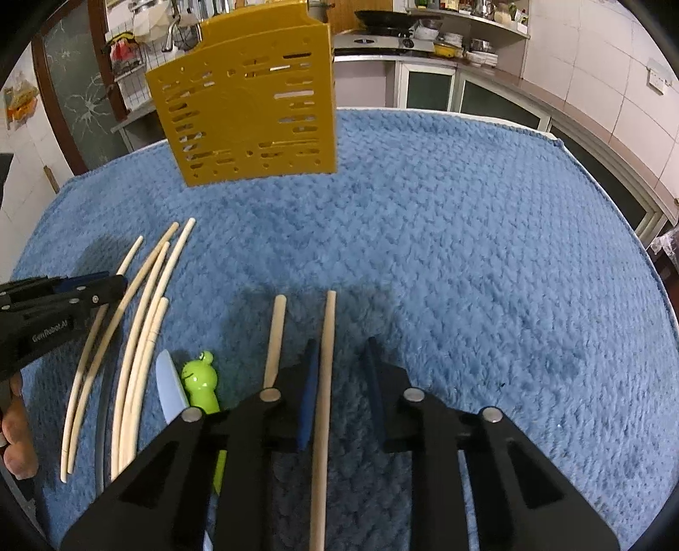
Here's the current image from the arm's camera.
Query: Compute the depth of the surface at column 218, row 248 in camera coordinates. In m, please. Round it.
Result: Around 0.17 m.
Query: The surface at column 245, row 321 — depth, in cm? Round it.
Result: I'd say 14 cm.
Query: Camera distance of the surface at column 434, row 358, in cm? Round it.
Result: 12 cm.
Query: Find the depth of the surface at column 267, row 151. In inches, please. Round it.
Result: Roughly 8 in from the viewpoint.
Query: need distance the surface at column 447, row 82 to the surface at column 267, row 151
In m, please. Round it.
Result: About 1.21 m apart.
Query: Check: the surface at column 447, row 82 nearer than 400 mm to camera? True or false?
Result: False.
